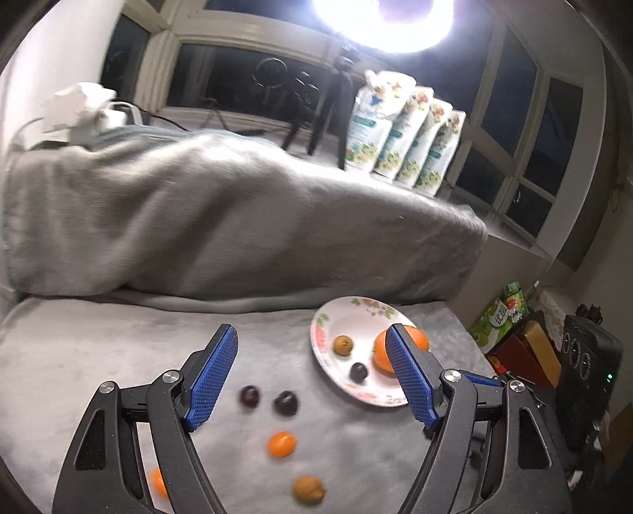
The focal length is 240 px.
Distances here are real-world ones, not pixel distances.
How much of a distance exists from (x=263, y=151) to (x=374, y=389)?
0.305 meters

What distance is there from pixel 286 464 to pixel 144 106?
1.065 metres

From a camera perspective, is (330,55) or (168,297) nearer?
(168,297)

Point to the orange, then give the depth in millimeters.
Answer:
(379,352), 279 millimeters

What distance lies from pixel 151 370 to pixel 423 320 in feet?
1.414

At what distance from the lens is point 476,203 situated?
1.420m

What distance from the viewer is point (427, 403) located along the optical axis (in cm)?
6.5

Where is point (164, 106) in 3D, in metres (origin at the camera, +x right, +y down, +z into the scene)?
(-0.581, -0.619, 0.678)

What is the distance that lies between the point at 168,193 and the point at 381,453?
0.348m

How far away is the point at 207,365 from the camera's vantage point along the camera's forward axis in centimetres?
8.2

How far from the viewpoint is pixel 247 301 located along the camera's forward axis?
32.3cm

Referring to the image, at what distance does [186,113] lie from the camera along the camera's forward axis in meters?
0.721

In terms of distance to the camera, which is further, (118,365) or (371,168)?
(371,168)

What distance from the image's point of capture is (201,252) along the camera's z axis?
26.3 centimetres

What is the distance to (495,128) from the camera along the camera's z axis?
1.077 metres

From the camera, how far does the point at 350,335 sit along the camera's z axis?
12.93 inches

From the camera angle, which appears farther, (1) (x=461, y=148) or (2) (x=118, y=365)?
(1) (x=461, y=148)

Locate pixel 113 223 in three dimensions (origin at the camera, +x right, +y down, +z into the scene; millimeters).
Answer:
(-211, -42, 192)

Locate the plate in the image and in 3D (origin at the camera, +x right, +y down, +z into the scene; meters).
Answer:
(322, 322), at (0.014, 0.077, 0.310)
